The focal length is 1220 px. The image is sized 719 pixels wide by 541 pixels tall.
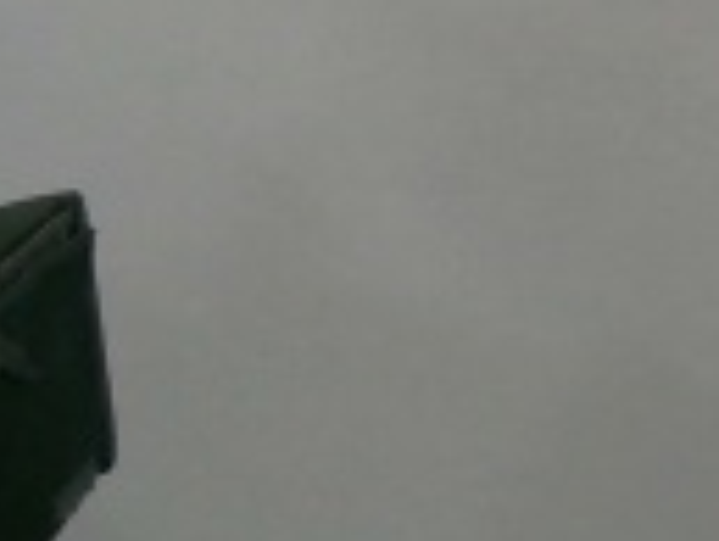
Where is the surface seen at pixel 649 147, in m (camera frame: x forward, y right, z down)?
(0.150, 0.037, -0.015)

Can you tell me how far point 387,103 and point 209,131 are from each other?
2.4 centimetres

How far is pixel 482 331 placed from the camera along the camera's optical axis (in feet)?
0.476

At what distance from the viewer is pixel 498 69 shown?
160 mm

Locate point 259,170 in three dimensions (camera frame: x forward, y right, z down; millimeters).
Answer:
(162, -12, -13)

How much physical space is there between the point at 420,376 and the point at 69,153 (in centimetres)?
5.9

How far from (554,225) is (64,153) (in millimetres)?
67

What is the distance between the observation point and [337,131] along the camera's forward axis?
0.162m

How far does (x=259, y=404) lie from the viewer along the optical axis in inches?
5.82

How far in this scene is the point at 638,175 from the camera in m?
0.149

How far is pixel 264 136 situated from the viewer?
164 millimetres

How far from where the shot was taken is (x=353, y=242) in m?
0.154

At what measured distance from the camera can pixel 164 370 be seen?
0.153 m

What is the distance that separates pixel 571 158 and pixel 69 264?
0.080m

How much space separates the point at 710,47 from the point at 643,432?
0.053 meters

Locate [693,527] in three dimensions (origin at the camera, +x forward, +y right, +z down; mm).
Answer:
(130, 36, 28)

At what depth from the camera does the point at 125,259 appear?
161mm
